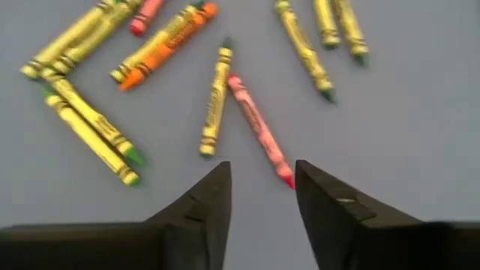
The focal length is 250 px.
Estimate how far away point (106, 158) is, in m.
0.155
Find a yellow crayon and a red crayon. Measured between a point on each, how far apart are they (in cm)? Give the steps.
Yellow crayon: pixel (215, 101), depth ≈ 17.2 cm
Red crayon: pixel (258, 129), depth ≈ 17.2 cm
Offset in the image plane ≈ 3.6 cm
Depth offset = 17.2 - 17.2 = 0.0 cm
Distance = √(offset in the image plane² + depth offset²) = √(3.6² + 0.0²) = 3.6 cm
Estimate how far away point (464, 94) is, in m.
0.203
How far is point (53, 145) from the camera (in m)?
0.160
